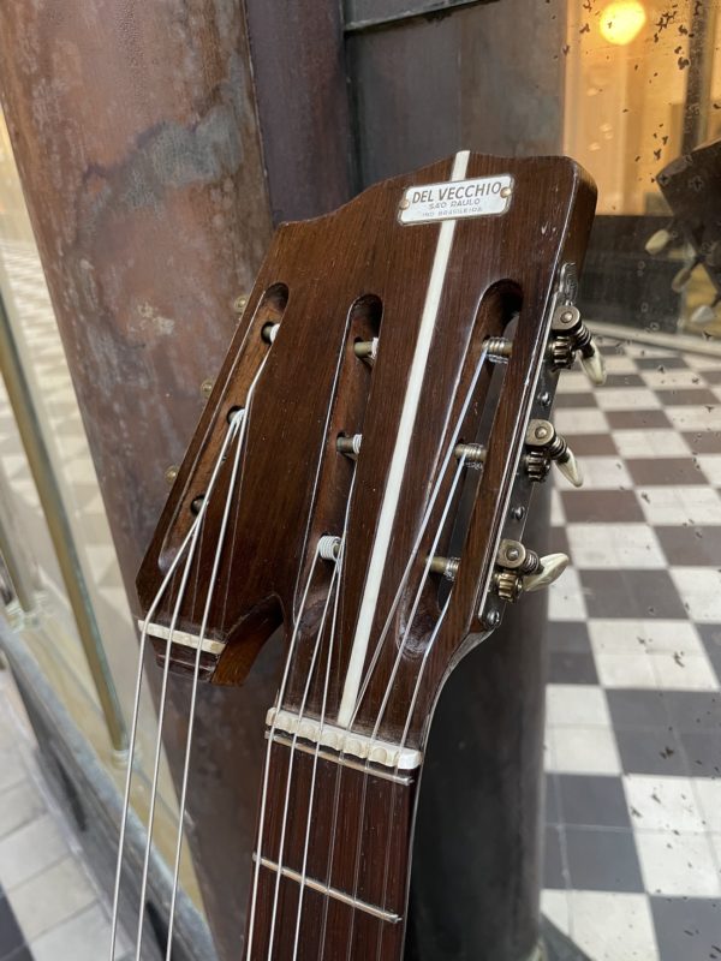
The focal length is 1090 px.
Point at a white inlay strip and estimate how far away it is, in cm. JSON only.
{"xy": [400, 458], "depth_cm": 32.5}
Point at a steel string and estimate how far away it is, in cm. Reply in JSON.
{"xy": [200, 650], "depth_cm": 35.8}
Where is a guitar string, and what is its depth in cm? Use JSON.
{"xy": [391, 618], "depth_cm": 32.2}
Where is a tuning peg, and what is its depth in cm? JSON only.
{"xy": [574, 344], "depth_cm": 29.7}
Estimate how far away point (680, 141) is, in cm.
36.4
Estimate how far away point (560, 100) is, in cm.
38.7
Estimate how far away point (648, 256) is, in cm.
39.1
